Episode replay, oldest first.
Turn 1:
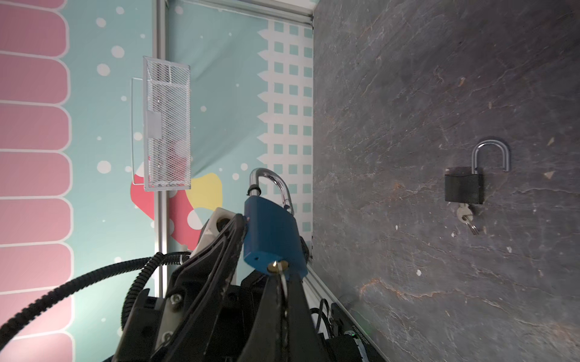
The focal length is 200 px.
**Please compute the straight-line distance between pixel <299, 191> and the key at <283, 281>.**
0.587 m

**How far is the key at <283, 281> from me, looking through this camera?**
0.087 m

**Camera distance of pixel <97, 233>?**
0.523 m

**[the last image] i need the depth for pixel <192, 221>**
0.580 m

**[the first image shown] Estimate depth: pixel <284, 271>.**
0.101 m

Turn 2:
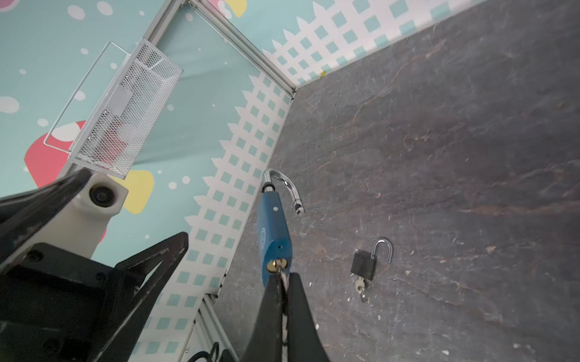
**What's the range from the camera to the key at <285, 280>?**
0.087 m

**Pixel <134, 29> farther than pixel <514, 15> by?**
0.226 m

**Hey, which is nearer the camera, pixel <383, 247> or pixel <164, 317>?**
pixel <383, 247>

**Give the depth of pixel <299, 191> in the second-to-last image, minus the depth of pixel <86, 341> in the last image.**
0.541 m

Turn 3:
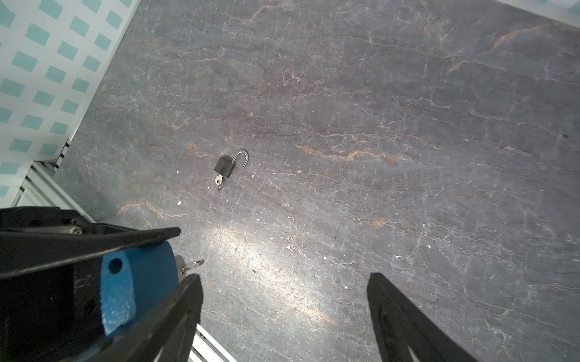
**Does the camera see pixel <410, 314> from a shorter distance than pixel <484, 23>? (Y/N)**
Y

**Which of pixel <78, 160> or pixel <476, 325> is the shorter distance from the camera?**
pixel <476, 325>

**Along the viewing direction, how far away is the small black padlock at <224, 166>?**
0.390 m

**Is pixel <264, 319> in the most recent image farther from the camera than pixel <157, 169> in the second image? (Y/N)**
N

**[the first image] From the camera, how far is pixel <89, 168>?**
0.516 m

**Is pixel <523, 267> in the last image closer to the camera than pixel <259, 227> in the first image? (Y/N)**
N

